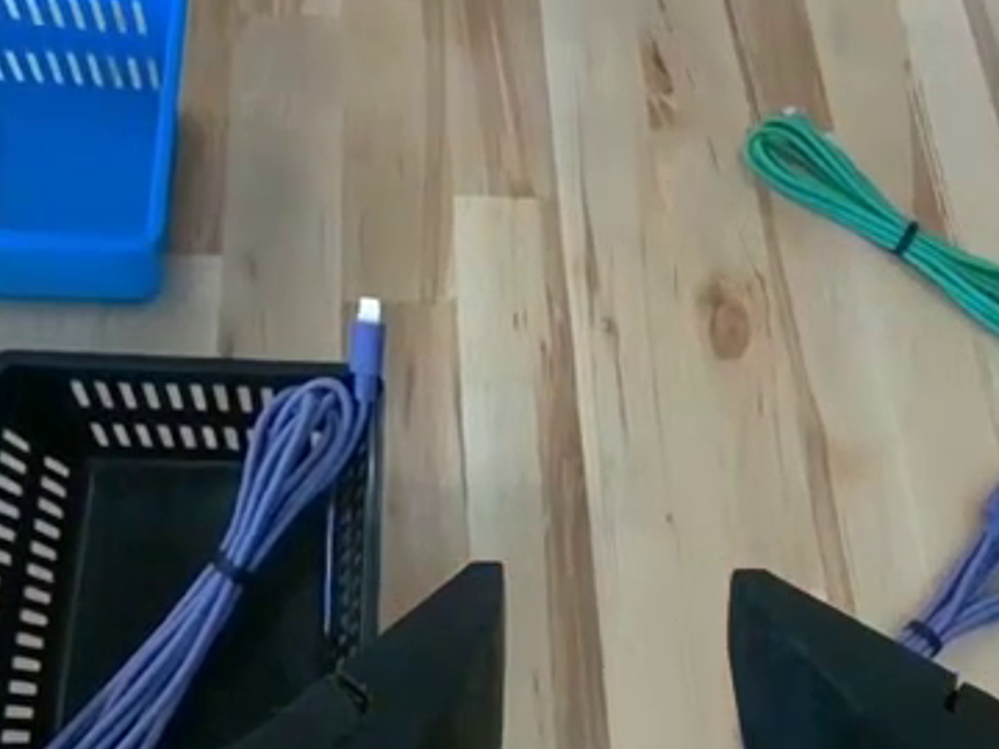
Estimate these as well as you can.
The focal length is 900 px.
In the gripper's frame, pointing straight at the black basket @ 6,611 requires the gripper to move down.
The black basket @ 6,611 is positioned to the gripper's left.
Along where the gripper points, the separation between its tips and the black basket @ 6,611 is 13.5 centimetres.
